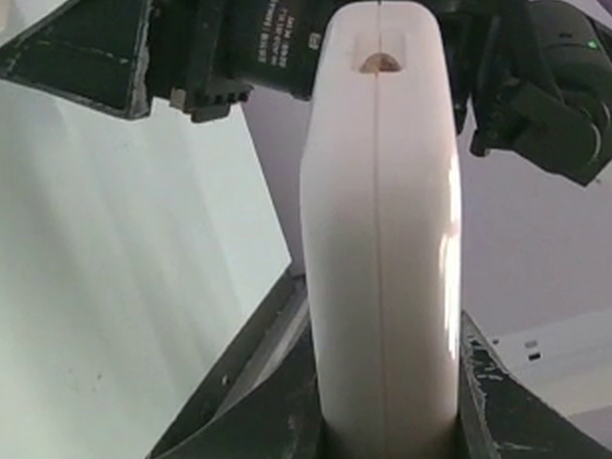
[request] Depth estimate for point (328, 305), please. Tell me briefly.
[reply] Point (328, 305) sits 0.088 m from the camera.
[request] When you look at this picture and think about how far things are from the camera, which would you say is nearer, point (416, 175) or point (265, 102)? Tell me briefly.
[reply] Of point (416, 175) and point (265, 102), the camera is closer to point (416, 175).
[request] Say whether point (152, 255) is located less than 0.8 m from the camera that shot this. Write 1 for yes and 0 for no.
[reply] 1
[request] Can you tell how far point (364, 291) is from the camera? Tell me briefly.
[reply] Point (364, 291) appears at a camera distance of 0.086 m.
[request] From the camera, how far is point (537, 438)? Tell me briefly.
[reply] In this image, the depth of point (537, 438) is roughly 0.085 m.
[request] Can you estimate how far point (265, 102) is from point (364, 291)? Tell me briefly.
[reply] The segment joining point (364, 291) and point (265, 102) has a length of 0.742 m.
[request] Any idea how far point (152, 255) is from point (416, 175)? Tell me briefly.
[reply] Measured point to point, point (152, 255) and point (416, 175) are 0.445 m apart.
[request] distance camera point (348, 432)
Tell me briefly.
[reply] The camera is separated from point (348, 432) by 0.096 m.
